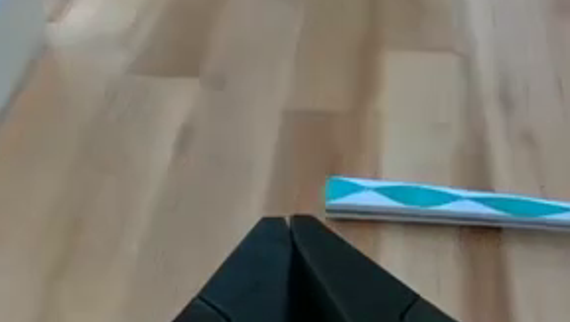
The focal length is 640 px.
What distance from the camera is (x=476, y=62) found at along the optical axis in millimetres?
311

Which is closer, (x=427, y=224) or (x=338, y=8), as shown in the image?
(x=427, y=224)

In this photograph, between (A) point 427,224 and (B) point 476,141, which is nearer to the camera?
(A) point 427,224

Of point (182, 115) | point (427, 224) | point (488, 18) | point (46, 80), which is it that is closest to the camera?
point (427, 224)

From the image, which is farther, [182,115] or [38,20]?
[38,20]

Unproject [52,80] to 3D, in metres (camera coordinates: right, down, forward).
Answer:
(-0.117, -0.041, 0.312)

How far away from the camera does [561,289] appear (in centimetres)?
21.9

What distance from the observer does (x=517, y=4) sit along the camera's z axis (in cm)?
34.7

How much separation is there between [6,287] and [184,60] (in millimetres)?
145

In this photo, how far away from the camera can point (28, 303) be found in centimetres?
21.8

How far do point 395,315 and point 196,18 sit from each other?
29.9cm

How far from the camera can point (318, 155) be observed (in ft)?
0.879

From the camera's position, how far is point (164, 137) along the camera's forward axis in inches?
10.98

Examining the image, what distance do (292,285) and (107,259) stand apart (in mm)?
161

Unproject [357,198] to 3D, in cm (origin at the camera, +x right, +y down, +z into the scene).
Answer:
(2.7, 1.4, 24.2)

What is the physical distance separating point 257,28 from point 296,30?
0.83 inches

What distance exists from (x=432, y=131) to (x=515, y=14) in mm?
106

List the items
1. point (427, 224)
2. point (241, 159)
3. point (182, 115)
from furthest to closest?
point (182, 115), point (241, 159), point (427, 224)

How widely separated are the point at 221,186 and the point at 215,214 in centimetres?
1.5

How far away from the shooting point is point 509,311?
213mm

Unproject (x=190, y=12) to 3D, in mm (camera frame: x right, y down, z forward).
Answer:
(-53, -83, 353)

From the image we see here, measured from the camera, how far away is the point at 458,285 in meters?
0.221

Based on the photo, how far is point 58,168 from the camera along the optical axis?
0.873ft
